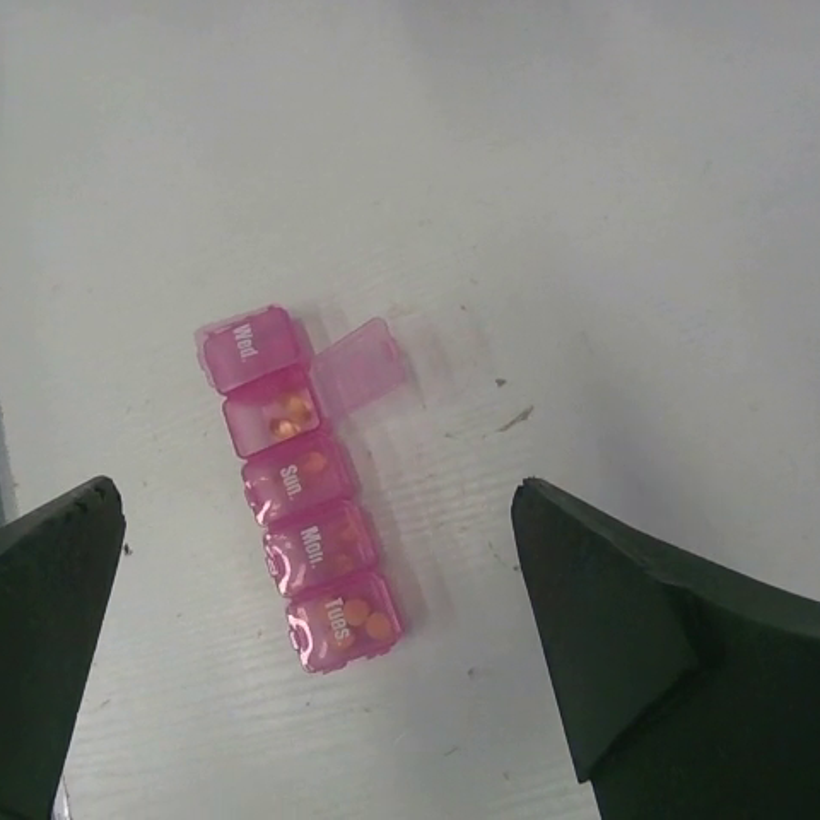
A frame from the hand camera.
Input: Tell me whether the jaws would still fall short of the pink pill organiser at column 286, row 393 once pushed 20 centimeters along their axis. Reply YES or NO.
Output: NO
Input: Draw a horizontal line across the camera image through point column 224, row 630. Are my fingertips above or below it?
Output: above
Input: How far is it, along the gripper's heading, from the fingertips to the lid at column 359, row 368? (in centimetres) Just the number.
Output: 9.9
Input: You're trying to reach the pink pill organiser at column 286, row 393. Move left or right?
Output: left
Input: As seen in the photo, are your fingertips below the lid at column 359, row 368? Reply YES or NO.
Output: YES
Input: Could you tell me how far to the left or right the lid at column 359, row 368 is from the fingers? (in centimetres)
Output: right by 1.5
